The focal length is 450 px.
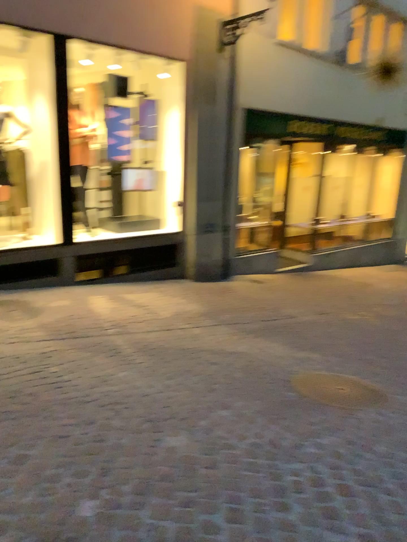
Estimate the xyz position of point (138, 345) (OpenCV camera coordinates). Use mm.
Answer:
(-558, 690, 3867)

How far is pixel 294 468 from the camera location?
220cm

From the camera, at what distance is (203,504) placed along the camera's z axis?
1882 mm

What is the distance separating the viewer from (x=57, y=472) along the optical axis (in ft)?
6.59

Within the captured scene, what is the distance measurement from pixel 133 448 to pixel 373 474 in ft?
3.90

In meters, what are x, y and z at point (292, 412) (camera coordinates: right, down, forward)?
(0.57, 0.93, 2.83)

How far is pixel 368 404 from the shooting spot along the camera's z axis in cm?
307

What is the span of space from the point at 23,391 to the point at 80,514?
3.96 ft

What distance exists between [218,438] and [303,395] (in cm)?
92

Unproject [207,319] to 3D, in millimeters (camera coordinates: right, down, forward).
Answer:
(56, 600, 4926)

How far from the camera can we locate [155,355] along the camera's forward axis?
3.65 metres

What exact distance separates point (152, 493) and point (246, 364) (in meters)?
1.84

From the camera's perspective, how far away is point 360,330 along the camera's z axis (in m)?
4.94

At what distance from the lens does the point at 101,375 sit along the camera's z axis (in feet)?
10.3

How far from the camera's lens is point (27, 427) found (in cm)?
236

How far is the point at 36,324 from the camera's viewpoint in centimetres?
414

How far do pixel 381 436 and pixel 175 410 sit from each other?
121 centimetres
